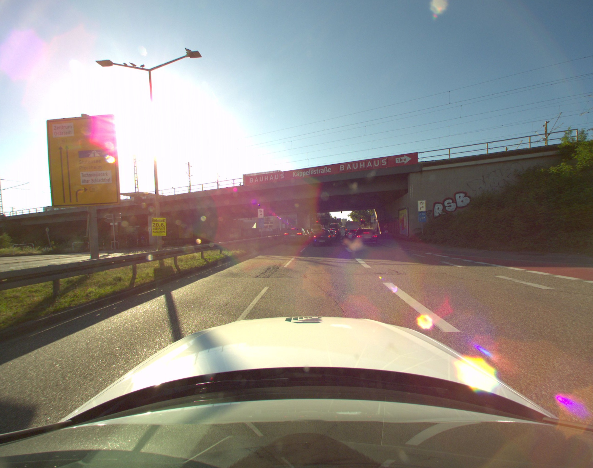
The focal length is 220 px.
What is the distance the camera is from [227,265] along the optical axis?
961 centimetres

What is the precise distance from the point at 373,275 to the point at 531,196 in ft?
39.7

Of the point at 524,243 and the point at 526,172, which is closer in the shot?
the point at 524,243

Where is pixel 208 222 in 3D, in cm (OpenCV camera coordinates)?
(-1940, -200, 4647)

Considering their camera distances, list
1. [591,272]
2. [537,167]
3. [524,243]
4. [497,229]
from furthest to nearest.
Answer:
[537,167], [497,229], [524,243], [591,272]

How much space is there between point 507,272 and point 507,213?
838 cm

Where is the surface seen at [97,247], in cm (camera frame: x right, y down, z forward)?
(-2648, 192, 2891)

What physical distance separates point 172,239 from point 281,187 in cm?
2262

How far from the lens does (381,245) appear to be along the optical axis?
19137mm

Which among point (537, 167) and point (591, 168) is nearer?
point (591, 168)

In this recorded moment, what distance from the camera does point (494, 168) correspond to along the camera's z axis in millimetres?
17757

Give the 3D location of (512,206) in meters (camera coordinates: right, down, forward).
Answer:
(12.25, -1.52, 12.85)

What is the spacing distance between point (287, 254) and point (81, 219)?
160 feet

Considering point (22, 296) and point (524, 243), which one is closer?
point (22, 296)

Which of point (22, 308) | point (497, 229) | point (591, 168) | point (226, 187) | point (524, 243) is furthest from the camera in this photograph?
point (226, 187)

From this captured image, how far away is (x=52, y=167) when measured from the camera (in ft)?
25.5

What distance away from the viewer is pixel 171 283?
6.51 m

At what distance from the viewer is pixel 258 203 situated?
93.7 feet

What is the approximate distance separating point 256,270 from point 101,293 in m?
4.31

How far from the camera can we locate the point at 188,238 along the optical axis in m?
40.8

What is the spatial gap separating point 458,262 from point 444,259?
2.97ft

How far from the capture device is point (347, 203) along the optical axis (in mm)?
34541

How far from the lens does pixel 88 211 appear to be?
3995 centimetres
